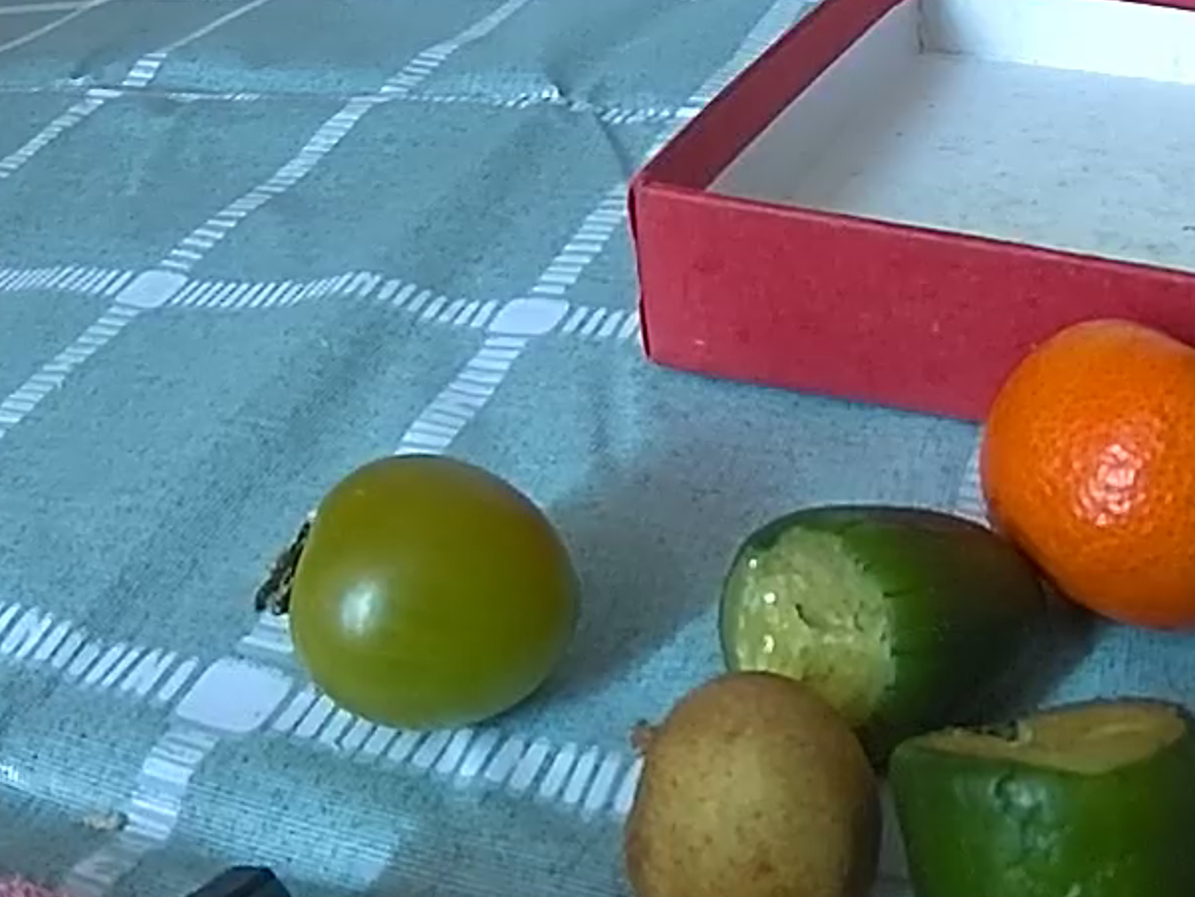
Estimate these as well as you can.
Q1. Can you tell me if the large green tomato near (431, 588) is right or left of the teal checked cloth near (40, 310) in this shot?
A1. right

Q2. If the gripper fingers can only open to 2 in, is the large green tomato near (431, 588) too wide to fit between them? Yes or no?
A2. no

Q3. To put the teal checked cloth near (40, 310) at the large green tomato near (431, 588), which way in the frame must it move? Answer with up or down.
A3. down

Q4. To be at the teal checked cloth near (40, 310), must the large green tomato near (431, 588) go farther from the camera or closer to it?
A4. farther

